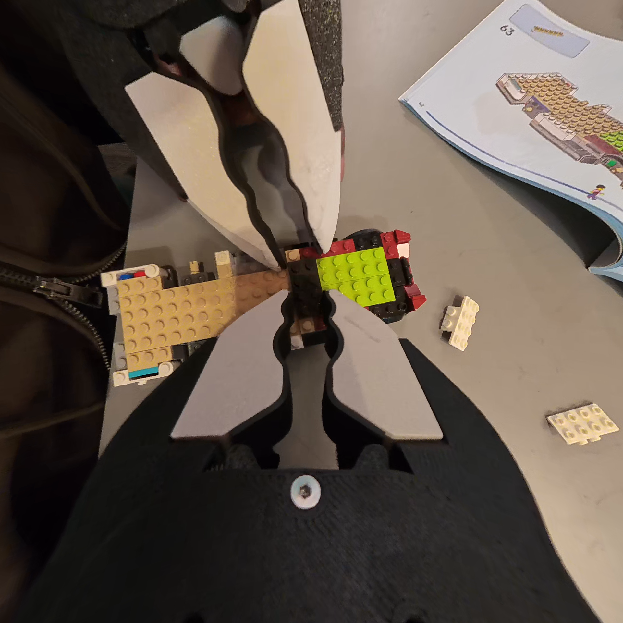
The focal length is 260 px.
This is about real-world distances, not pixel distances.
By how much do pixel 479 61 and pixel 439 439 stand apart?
0.847 ft

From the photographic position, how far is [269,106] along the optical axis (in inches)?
3.93

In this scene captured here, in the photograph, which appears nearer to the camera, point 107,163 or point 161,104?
point 161,104

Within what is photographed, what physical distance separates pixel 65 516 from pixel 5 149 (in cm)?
18.6

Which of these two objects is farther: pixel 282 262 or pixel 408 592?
pixel 282 262

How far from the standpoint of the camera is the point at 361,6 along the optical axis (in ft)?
0.632

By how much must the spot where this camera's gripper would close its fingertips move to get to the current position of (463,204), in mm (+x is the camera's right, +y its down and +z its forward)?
(105, -64, 34)

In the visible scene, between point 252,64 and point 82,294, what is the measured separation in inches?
5.31

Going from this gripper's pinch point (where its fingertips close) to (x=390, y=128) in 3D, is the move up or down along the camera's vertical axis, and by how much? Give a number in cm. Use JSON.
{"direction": "up", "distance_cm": 12.0}

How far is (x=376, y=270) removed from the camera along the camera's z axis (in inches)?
5.91

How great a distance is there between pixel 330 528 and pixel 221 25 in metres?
0.160

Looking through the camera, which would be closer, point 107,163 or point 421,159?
point 421,159

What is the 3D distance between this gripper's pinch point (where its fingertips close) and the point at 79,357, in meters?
0.136

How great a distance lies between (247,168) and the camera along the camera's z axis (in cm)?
18.0

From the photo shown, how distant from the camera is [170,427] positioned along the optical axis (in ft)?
0.215

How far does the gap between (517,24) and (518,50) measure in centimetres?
2.2

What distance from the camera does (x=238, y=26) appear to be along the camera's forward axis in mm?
99

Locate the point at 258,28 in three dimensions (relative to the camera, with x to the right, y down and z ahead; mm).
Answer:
(-18, -96, 88)

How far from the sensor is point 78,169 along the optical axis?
0.141 metres

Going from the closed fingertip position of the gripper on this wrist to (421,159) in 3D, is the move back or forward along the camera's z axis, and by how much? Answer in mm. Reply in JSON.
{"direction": "forward", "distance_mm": 37}

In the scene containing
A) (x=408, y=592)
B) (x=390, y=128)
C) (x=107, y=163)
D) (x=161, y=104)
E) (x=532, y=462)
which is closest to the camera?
(x=408, y=592)

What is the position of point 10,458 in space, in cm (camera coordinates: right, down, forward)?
(-13.6, 6.7, 11.8)

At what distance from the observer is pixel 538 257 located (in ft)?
0.571

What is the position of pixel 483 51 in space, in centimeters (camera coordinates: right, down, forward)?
(12.3, -18.6, 18.7)

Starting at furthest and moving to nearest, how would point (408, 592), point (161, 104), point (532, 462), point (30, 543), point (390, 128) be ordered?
point (390, 128) > point (532, 462) > point (30, 543) > point (161, 104) > point (408, 592)

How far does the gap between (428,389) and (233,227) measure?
0.106 m

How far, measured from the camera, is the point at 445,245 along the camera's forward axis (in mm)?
175
